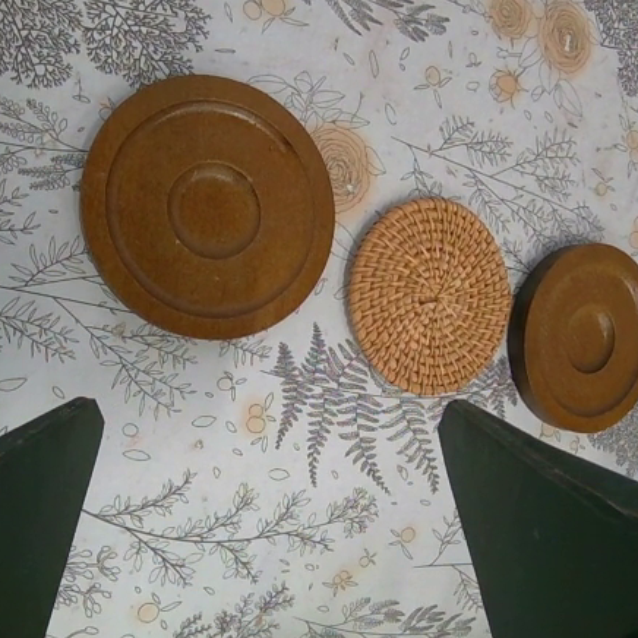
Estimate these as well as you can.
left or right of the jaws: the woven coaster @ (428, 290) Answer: right
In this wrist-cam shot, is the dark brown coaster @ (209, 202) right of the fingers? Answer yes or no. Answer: no
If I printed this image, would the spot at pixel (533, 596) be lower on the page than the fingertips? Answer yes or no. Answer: yes
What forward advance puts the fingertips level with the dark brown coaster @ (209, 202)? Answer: approximately 11.7 centimeters
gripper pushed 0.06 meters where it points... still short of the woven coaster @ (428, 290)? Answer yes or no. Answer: yes
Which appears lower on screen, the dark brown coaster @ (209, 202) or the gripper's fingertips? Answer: the gripper's fingertips
